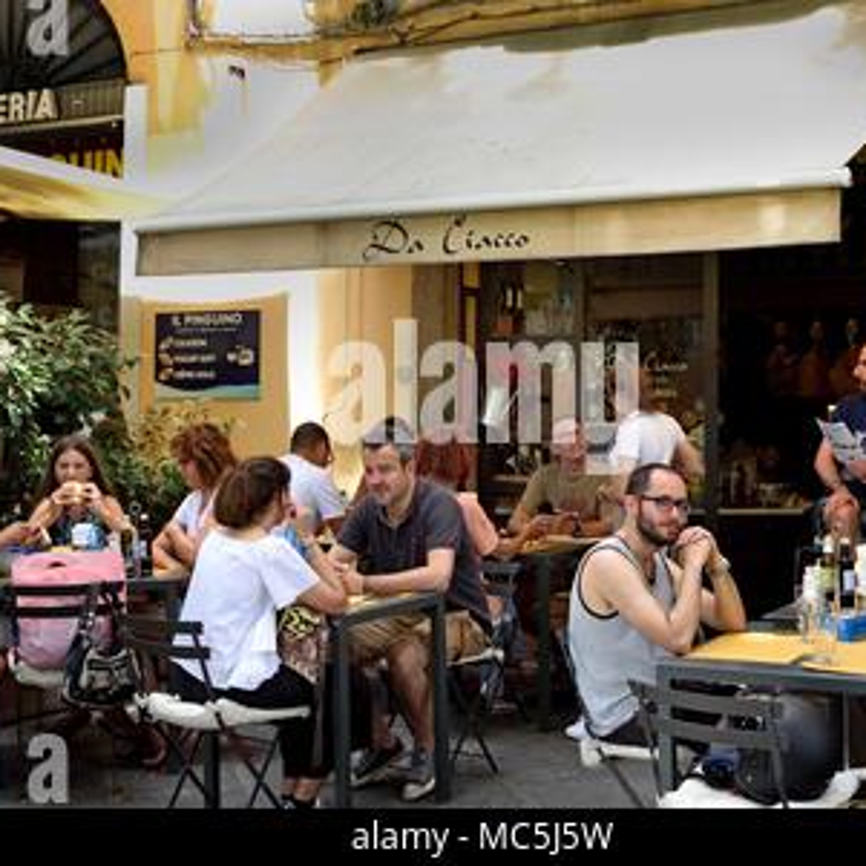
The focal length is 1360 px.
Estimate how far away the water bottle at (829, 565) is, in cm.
506.2
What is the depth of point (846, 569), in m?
5.379
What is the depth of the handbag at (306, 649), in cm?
494.9
